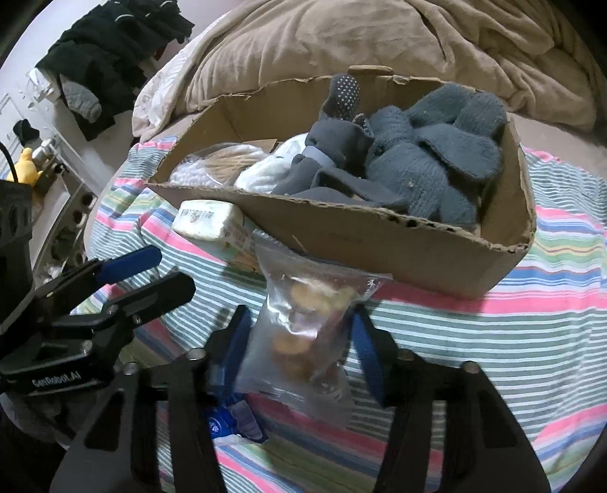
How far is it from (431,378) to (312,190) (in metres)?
0.102

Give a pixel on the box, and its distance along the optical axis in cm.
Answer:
(379, 242), 9.2 cm

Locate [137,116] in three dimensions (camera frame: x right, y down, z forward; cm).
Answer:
(-56.3, -45.5, 56.7)

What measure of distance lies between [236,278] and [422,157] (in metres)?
0.145

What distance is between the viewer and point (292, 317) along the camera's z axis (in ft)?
0.349

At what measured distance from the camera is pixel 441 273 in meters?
0.092

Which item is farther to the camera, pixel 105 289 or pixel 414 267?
pixel 105 289

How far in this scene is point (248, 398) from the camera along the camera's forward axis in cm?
13.2

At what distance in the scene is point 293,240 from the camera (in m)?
0.128

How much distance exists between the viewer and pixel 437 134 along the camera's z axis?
111 millimetres

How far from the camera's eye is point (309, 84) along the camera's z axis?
158mm

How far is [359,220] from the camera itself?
0.084 m

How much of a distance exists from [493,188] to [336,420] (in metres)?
0.160

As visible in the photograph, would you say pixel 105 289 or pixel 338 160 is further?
pixel 105 289

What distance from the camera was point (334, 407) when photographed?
100 mm

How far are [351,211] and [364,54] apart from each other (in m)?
0.340

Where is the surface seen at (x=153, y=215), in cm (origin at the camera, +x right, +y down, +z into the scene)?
(-16.0, -3.6, 21.9)
